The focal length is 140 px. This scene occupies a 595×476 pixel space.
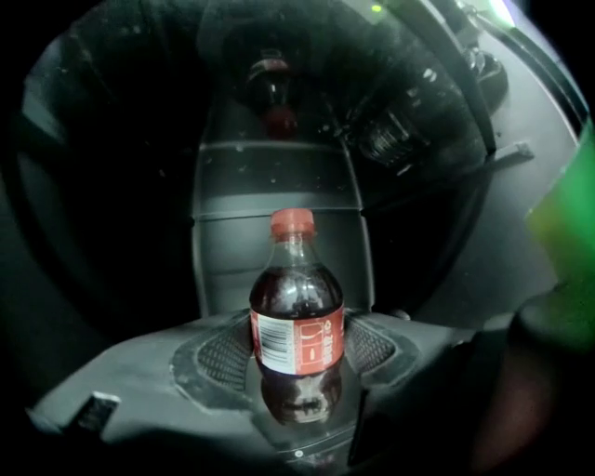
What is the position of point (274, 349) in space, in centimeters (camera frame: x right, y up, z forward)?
(-1.5, -7.4, 8.0)

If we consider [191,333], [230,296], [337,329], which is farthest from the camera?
[230,296]

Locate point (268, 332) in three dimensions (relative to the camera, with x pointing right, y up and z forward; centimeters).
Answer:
(-1.9, -6.3, 8.3)

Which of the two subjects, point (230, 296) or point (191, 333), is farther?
point (230, 296)

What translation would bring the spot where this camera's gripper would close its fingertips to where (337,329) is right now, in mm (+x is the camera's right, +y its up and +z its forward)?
(20, -9, -25)

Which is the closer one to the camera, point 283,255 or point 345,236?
point 283,255

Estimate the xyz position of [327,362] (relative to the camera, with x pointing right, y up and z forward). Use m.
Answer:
(0.022, -0.087, 0.079)

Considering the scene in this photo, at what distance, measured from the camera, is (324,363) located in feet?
0.256

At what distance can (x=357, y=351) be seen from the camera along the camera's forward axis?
79 millimetres

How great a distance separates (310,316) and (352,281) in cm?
18.1

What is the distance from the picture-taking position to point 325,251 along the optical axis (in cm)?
22.8

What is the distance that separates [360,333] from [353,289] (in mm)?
166

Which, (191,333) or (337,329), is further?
(337,329)

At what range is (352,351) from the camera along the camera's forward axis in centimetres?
8.4

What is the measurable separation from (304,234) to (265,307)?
60mm

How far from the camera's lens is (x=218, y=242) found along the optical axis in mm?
196

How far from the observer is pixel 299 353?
7.6 cm

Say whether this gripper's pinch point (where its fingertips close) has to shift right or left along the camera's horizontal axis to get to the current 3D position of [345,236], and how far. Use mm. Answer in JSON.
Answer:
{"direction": "right", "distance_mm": 78}

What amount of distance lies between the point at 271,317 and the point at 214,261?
0.154 meters

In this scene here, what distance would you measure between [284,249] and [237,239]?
0.126 metres

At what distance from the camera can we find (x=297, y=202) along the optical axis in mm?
225

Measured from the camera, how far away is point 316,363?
0.250 ft

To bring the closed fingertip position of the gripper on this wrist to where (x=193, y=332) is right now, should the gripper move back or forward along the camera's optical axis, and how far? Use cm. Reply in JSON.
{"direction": "back", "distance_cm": 5.0}

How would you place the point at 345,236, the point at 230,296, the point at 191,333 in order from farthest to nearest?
the point at 345,236
the point at 230,296
the point at 191,333

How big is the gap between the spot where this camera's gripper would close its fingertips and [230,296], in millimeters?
138

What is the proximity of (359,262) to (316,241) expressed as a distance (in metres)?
0.091

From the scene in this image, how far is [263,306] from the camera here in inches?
3.53
